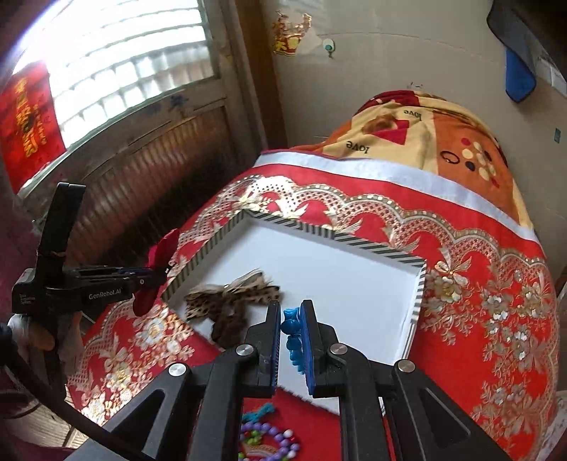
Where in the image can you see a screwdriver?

not visible

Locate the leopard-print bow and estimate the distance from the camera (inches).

(230, 298), 11.3 in

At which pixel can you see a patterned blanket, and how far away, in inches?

(425, 134), 15.1 in

